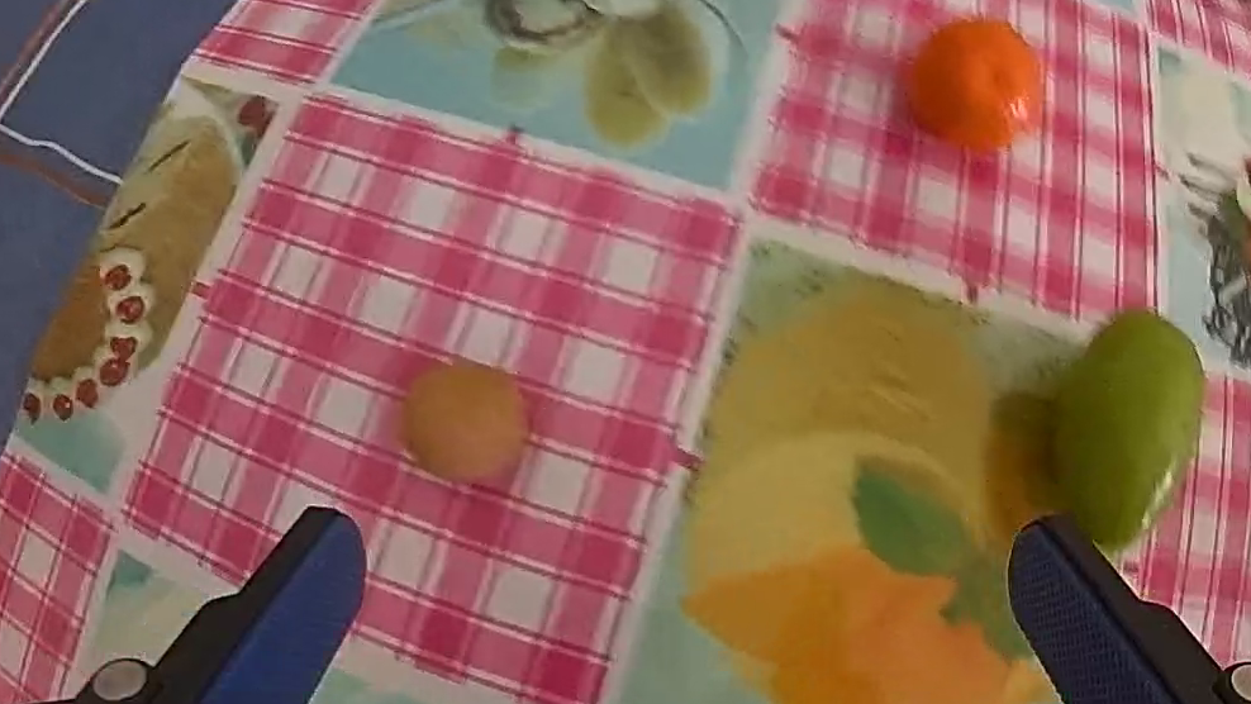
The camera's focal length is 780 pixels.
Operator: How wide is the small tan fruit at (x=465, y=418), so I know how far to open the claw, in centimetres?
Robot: 2.8 cm.
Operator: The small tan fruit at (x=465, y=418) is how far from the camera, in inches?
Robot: 5.8 in.
